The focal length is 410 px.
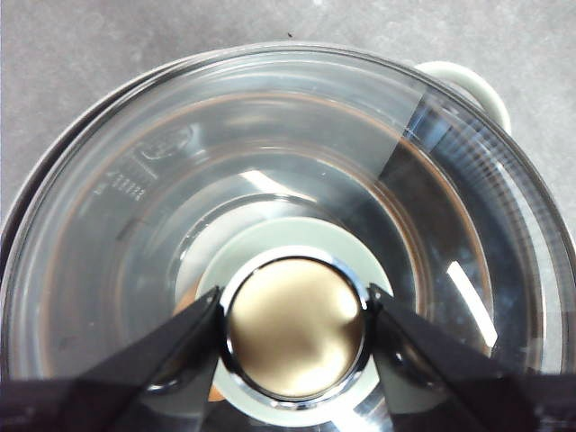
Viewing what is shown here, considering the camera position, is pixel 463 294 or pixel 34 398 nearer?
pixel 34 398

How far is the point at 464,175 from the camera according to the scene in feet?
0.560

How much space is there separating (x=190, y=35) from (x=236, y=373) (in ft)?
0.976

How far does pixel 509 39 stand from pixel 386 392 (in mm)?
344

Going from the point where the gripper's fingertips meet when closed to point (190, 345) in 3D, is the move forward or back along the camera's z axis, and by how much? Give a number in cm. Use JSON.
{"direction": "back", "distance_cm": 2.6}

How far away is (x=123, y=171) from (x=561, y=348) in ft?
0.597

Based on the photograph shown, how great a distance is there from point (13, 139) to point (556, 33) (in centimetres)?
45.8

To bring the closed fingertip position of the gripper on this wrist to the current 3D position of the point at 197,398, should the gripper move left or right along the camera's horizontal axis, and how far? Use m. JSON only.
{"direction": "left", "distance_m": 0.026}

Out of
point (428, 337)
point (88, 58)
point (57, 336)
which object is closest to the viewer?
point (428, 337)

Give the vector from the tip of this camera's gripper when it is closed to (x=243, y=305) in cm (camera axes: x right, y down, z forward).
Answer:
(-1.5, -0.1, -1.5)

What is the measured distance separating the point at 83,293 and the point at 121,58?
0.786 feet

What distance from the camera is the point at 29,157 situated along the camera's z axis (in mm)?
320

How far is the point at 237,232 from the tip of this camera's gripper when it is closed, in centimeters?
5.5

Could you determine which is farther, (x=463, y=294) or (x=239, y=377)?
(x=463, y=294)

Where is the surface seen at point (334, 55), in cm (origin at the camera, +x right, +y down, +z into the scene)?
(1.7, -6.8, 17.2)

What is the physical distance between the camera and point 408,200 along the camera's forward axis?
0.178 meters

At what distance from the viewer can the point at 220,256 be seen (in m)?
0.137

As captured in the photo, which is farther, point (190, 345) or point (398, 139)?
point (398, 139)

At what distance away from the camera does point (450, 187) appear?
17.2cm

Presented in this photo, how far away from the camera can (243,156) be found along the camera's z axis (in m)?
0.181

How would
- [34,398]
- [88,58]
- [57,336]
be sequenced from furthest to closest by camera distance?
[88,58] → [57,336] → [34,398]

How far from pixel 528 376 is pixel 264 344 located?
2.68 inches

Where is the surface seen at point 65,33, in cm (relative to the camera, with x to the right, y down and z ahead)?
(-18.5, -14.8, 33.1)

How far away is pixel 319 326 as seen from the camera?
0.117 meters

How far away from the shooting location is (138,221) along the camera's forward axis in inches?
6.68

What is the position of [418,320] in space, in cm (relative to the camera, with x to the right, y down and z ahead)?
(3.4, 2.8, 11.1)

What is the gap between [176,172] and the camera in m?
0.173
